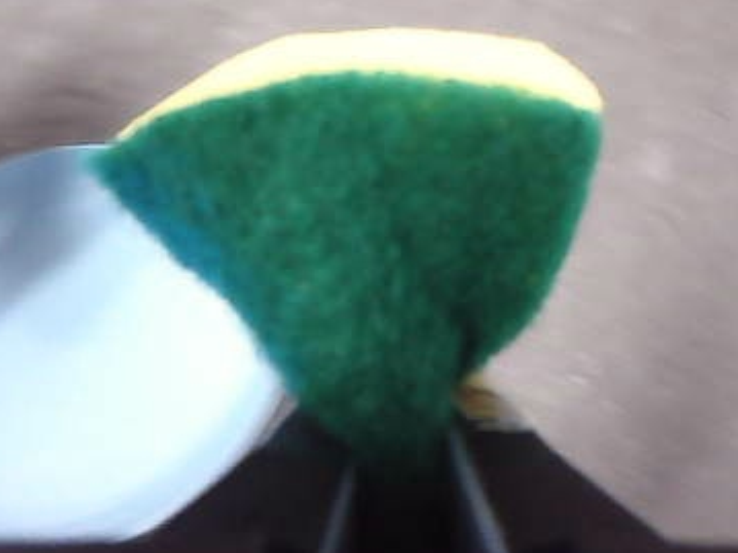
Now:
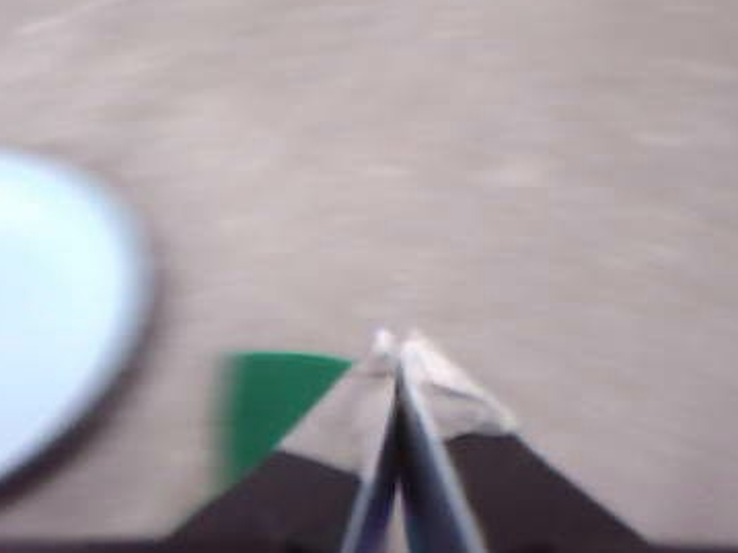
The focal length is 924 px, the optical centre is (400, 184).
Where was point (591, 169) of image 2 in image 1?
[730, 163]
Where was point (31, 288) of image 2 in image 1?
[189, 295]
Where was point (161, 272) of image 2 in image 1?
hidden
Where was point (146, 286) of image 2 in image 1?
hidden
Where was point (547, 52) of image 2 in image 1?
[682, 17]
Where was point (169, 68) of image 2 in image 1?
[293, 33]
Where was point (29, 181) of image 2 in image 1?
hidden
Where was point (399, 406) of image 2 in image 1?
on the gripper
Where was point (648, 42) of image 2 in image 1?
out of view
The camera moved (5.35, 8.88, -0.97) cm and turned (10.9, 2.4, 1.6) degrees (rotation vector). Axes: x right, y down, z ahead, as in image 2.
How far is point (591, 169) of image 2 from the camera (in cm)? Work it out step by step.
Match in image 1: (730, 163)
Lens distortion: small
With the camera's turn undone = (730, 163) rotated by (-10.9, -2.4, -1.6) degrees = (693, 331)
Shift in y = 331 - 169 = 162 px
Pixels from centre = 331 - 184 = 147 px
Depth = (focal length * move down - pixels from centre * move ahead) / shift = (924 * 8.88 - 147 * (-0.97)) / 162 = (8205.12 - (-142.59)) / 162 = 8347.71 / 162 = 51.5 cm
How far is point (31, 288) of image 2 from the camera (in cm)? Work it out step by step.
Match in image 1: (189, 295)
Lens distortion: small
With the camera's turn undone = (189, 295) rotated by (-10.9, -2.4, -1.6) degrees = (144, 489)
Shift in y = 489 - 288 = 201 px
Pixels from centre = 489 - 184 = 305 px
Depth = (focal length * move down - pixels from centre * move ahead) / shift = (924 * 8.88 - 305 * (-0.97)) / 201 = (8205.12 - (-295.85)) / 201 = 8500.97 / 201 = 42.3 cm
